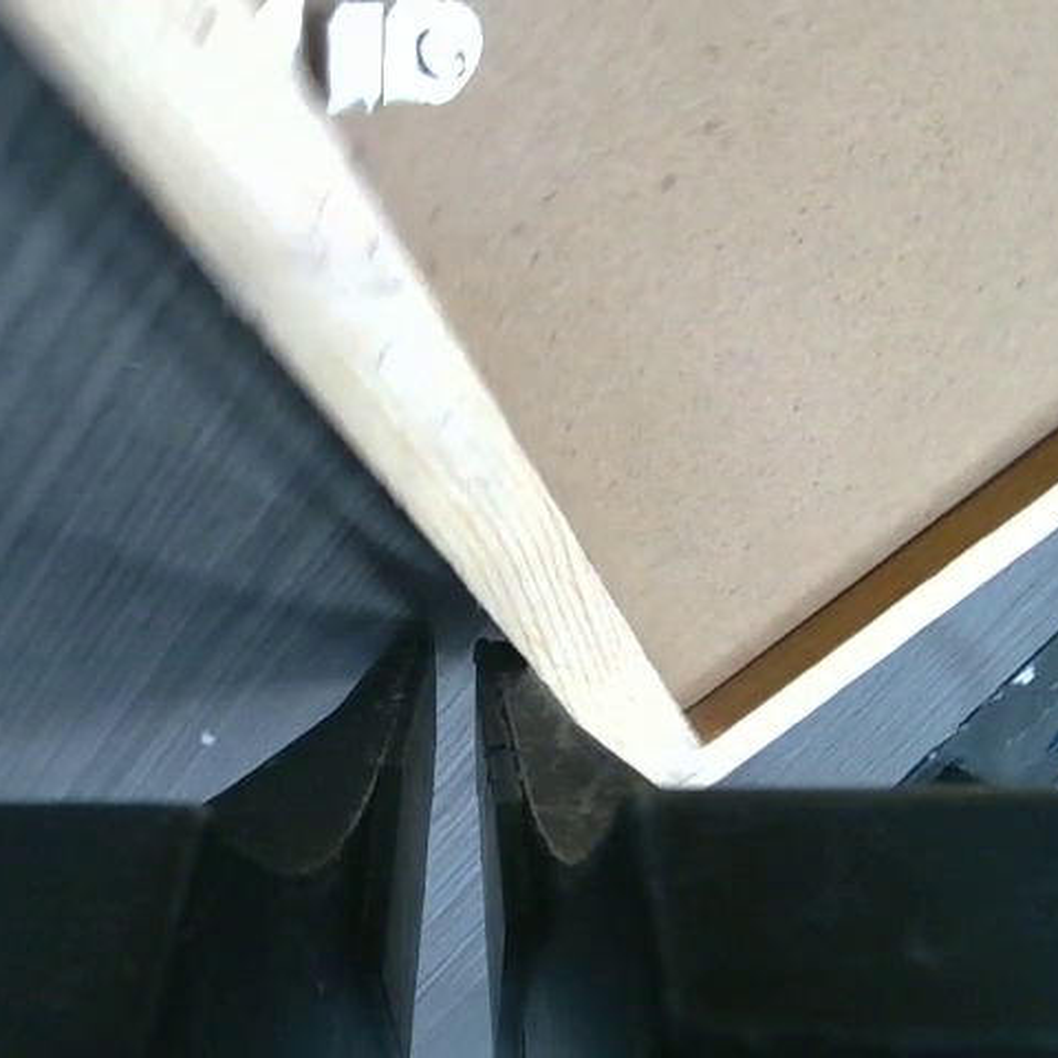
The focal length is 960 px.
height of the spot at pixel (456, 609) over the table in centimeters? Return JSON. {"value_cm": 0.0}
